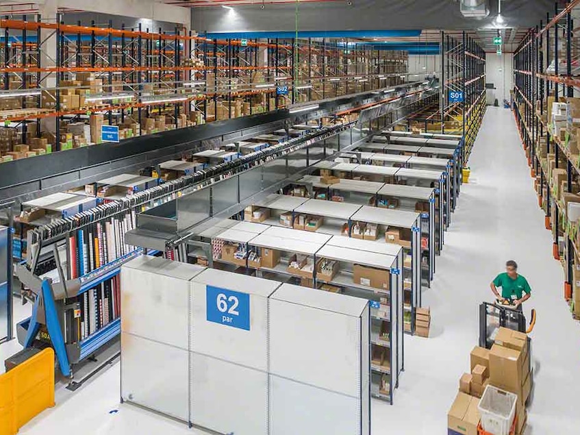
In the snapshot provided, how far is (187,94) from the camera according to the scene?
962 centimetres

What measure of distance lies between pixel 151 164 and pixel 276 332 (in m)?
5.80

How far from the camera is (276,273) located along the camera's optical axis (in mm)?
7131

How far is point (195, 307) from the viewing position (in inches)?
195

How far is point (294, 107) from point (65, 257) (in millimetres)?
4435

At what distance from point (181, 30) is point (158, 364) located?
14.3 metres

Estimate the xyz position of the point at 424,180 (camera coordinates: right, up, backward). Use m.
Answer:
(2.74, 0.75, -10.91)

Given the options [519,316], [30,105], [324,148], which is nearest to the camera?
[519,316]

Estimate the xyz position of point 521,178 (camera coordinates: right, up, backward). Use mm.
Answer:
(7431, 1254, -17260)

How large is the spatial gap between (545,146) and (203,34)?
11276 mm

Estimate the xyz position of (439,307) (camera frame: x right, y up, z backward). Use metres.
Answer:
(2.21, -1.33, -7.90)

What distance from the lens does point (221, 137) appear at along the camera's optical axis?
11.1m

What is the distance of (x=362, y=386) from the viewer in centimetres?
437

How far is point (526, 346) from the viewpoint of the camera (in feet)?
18.5

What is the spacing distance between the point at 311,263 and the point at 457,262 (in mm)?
4011

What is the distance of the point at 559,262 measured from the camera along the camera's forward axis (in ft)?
32.1

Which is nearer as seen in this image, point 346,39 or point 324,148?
point 324,148

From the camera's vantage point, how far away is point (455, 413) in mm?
4898

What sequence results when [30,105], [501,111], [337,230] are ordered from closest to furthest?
[337,230] < [30,105] < [501,111]

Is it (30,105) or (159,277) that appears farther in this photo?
(30,105)

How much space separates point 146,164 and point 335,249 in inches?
176

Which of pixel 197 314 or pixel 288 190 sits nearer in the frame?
pixel 197 314

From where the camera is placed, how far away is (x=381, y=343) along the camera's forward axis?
5987 millimetres
